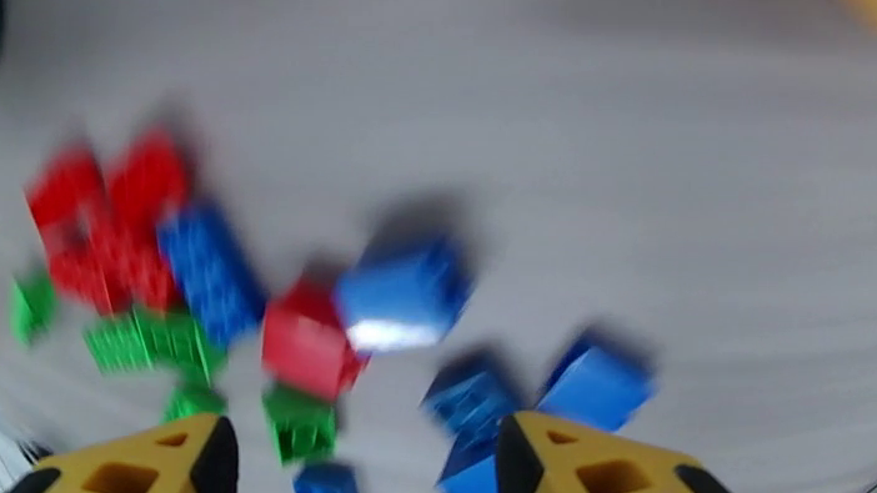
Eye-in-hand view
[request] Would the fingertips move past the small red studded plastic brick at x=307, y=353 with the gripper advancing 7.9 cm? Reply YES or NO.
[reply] NO
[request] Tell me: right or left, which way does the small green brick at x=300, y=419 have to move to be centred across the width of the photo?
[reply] Right
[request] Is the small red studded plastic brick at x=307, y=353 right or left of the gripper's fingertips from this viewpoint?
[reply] Left
